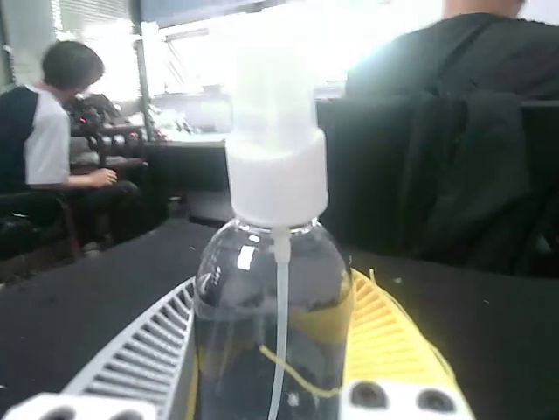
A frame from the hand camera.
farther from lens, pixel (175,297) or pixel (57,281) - Pixel (57,281)
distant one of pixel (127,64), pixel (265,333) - Pixel (127,64)
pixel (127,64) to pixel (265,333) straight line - 128.4 in
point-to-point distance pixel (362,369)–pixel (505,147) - 19.8 in
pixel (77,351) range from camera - 12.3 in
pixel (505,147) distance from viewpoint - 19.5 in
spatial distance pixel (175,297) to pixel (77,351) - 10.1 in
